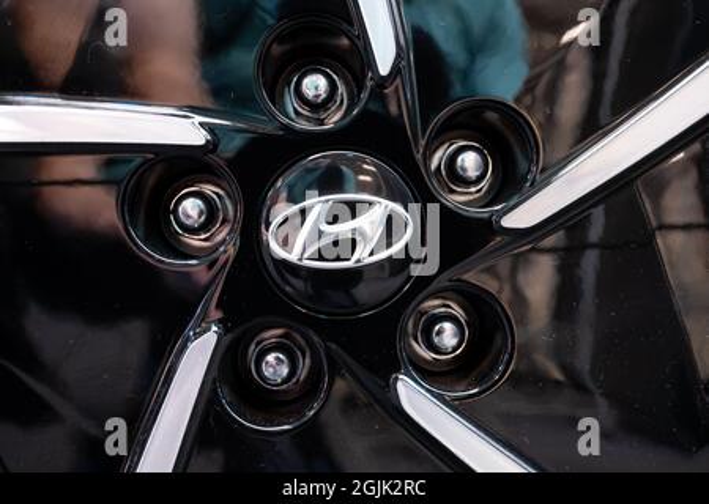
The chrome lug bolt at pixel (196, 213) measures 2 centimetres across.
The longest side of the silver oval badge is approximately 5 centimetres.
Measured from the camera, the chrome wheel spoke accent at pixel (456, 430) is 58 centimetres away.
